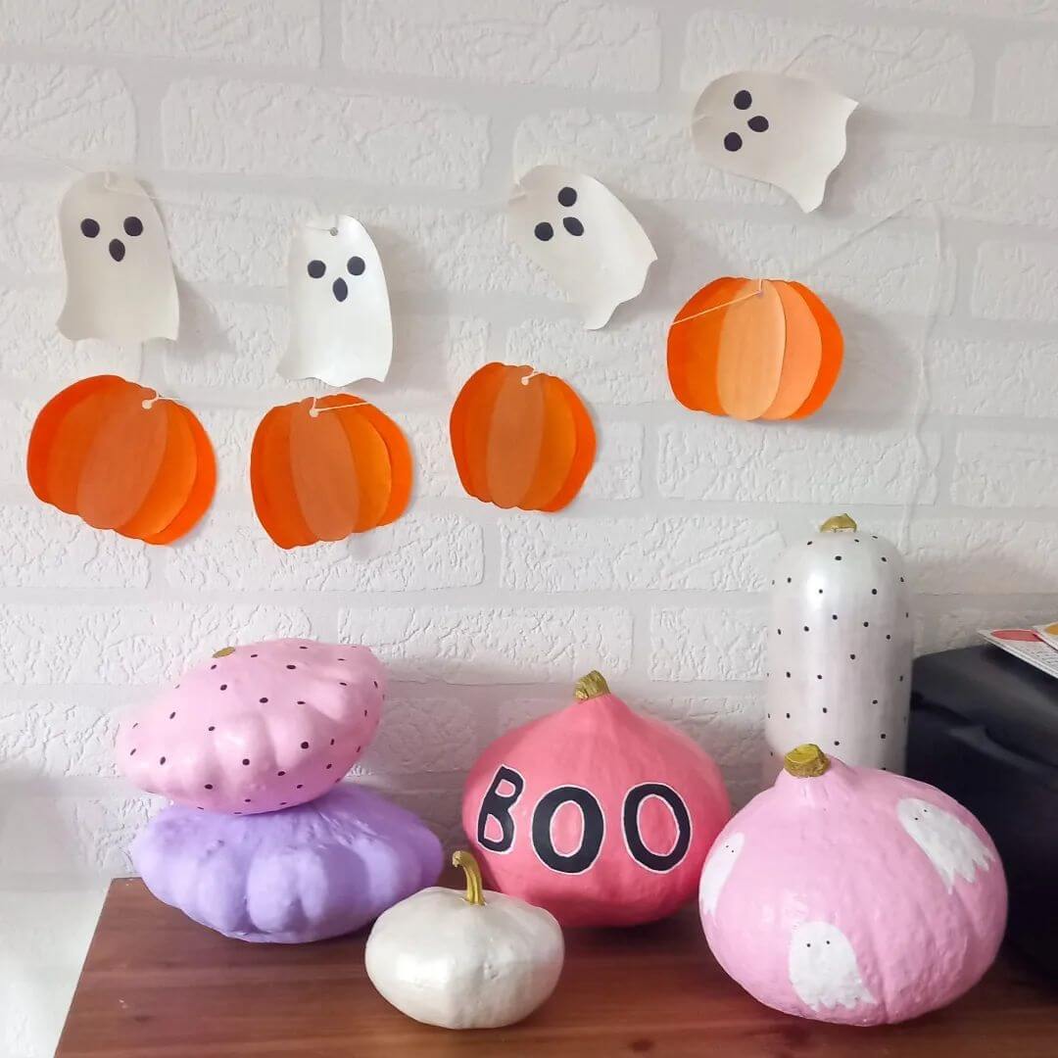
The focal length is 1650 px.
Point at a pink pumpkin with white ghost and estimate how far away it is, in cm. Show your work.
Pixel: (853, 895)
Endpoints: (702, 874), (1005, 916)
Apparent size = √((1005 - 702)² + (916 - 874)²) = 306 px
True size ≈ 17.4 cm
Distance from the camera = focal length · true size / apparent size = 1650 · 17.4 / 306 = 93.8 cm
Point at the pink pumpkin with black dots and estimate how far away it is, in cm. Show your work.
Pixel: (257, 726)
Endpoints: (120, 768), (384, 686)
Apparent size = √((384 - 120)² + (768 - 686)²) = 276 px
True size ≈ 17.2 cm
Distance from the camera = focal length · true size / apparent size = 1650 · 17.2 / 276 = 102.8 cm
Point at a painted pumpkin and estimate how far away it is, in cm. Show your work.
Pixel: (289, 865)
Endpoints: (139, 872), (441, 857)
Apparent size = √((441 - 139)² + (872 - 857)²) = 302 px
True size ≈ 18.9 cm
Distance from the camera = focal length · true size / apparent size = 1650 · 18.9 / 302 = 103.3 cm
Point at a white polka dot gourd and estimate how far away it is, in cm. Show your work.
Pixel: (841, 649)
Endpoints: (838, 756), (842, 515)
Apparent size = √((842 - 838)² + (756 - 515)²) = 241 px
True size ≈ 16.0 cm
Distance from the camera = focal length · true size / apparent size = 1650 · 16.0 / 241 = 109.5 cm
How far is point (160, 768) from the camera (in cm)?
101.4
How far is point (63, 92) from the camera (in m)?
1.101
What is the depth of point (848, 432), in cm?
120.6
